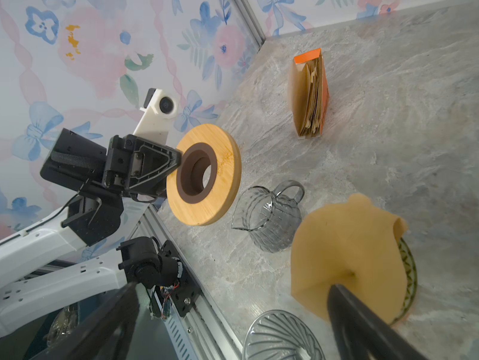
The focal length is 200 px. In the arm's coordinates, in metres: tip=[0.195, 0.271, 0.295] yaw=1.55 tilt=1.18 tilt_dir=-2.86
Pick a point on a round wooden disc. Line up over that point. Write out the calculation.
Round wooden disc: pixel (201, 213)
Going straight down, the gripper lands at: (309, 310)
Gap right in the image ≈ -0.067 m
Gap up in the image ≈ 0.077 m
Image right, in the arm's axes = (cos(yaw), sin(yaw)) = (cos(1.55), sin(1.55)) = (0.021, 1.000)
Image up, in the arm's axes = (-sin(yaw), cos(yaw)) = (-1.000, 0.021)
Move = gap right * image right + gap up * image up = -0.067 * (0.021, 1.000) + 0.077 * (-1.000, 0.021) = (-0.078, -0.065) m
Goal = tip + move = (0.195, 0.271) + (-0.078, -0.065) = (0.117, 0.206) m
Distance to move = sqrt((-0.078)^2 + (-0.065)^2) = 0.102 m
Already lined up (within 0.02 m)? 0.102 >= 0.02, so no
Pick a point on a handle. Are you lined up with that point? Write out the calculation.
Handle: pixel (287, 184)
Going straight down, the gripper lands at: (309, 310)
Gap right in the image ≈ -0.047 m
Gap up in the image ≈ 0.225 m
Image right, in the arm's axes = (cos(yaw), sin(yaw)) = (cos(1.55), sin(1.55)) = (0.021, 1.000)
Image up, in the arm's axes = (-sin(yaw), cos(yaw)) = (-1.000, 0.021)
Move = gap right * image right + gap up * image up = -0.047 * (0.021, 1.000) + 0.225 * (-1.000, 0.021) = (-0.226, -0.042) m
Goal = tip + move = (0.195, 0.271) + (-0.226, -0.042) = (-0.031, 0.229) m
Distance to move = sqrt((-0.226)^2 + (-0.042)^2) = 0.230 m
Lined up (within 0.02 m)? 0.230 >= 0.02, so no
